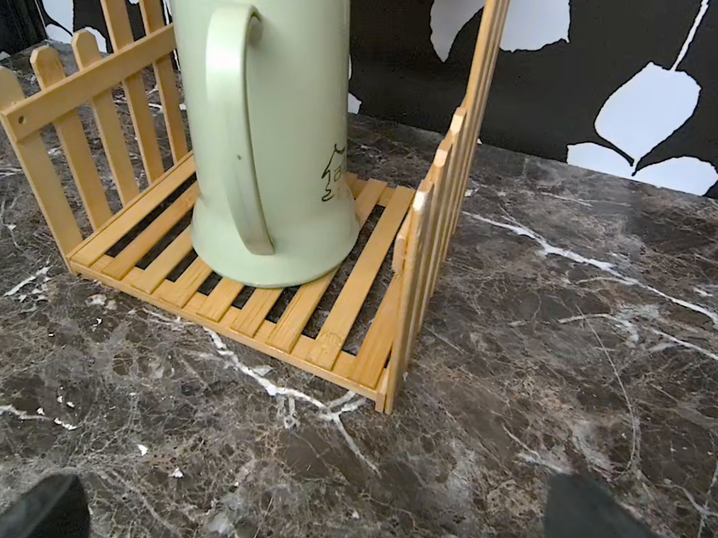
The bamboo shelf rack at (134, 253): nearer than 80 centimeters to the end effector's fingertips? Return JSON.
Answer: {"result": true}
